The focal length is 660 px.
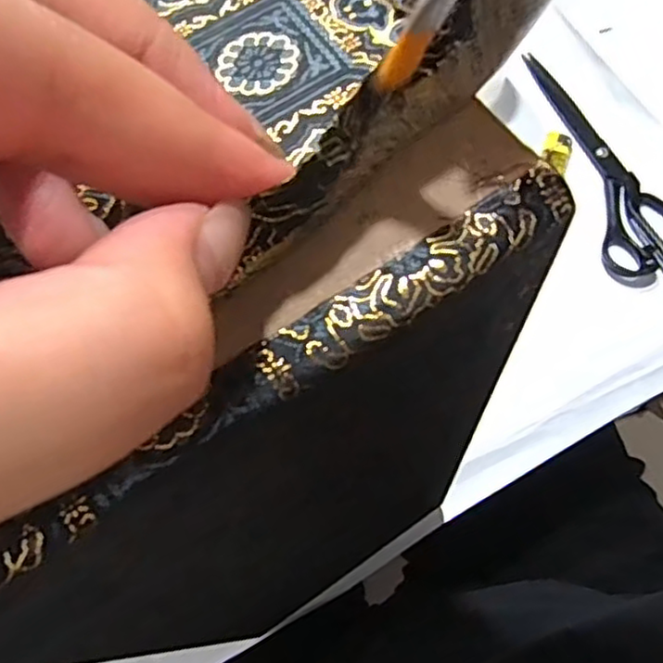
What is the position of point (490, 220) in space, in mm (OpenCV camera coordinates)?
(29, -20, 119)

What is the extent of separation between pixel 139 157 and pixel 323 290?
0.040 metres

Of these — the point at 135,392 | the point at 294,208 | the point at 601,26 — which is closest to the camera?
the point at 135,392

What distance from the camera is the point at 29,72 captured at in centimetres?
7.3

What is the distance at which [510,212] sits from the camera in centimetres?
11.9

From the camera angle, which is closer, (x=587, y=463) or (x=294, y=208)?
(x=294, y=208)

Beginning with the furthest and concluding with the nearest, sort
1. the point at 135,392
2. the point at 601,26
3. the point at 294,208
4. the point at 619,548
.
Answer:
the point at 601,26 > the point at 619,548 > the point at 294,208 > the point at 135,392

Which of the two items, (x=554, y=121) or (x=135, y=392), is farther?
(x=554, y=121)

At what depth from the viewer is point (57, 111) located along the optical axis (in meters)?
0.077

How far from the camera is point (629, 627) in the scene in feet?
0.845

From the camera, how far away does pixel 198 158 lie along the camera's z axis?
0.305 ft

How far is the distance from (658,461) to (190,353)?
4.269 feet

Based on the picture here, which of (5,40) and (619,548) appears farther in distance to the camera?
(619,548)

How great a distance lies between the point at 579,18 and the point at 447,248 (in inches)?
23.91

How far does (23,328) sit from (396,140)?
0.253 ft

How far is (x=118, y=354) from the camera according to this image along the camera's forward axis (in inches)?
2.72

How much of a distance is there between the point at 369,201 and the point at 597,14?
0.598 meters

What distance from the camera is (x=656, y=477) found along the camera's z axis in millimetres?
1191

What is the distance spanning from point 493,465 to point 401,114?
0.385 meters

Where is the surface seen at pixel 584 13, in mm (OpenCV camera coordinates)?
(235, -296, 609)

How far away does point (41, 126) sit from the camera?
3.04 inches

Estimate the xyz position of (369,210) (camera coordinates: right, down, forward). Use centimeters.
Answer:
(0.7, -2.2, 12.2)

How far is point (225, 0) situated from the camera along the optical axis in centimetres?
14.5
